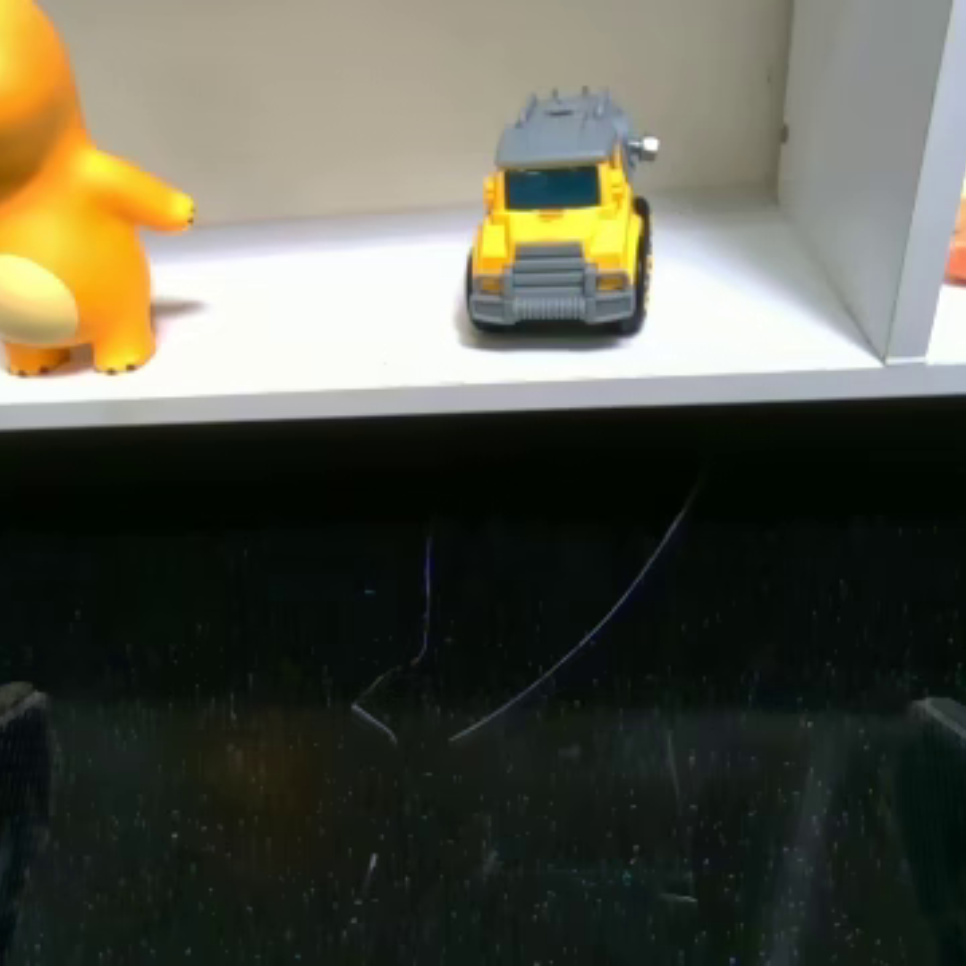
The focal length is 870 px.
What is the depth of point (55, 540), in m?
0.420
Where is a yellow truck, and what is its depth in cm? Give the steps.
Pixel: (562, 218)
Endpoints: (554, 323), (570, 95)
Size in the image = √((570 - 554)² + (323 - 95)²) = 229 px
True size ≈ 8.0 cm
Distance from the camera = focal length × true size / size in the image = 870 × 8.0 / 229 = 30.4 cm
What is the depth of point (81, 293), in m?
0.316
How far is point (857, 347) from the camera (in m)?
0.285
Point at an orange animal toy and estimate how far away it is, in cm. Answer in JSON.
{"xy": [12, 175], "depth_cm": 29.8}
